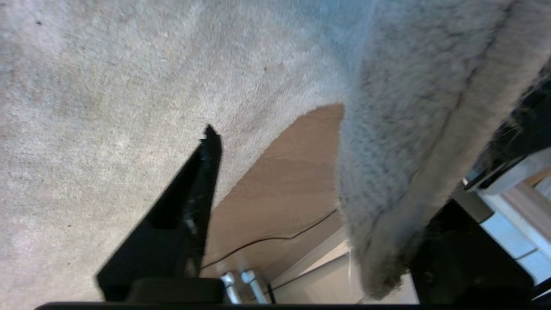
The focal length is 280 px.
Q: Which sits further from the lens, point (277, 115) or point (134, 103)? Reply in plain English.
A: The more distant is point (277, 115).
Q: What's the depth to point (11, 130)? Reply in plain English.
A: I'd say 0.222 m.
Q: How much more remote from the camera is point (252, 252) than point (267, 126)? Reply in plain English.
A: The gap is 0.476 m.
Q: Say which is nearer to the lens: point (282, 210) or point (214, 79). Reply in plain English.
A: Point (214, 79) is nearer.
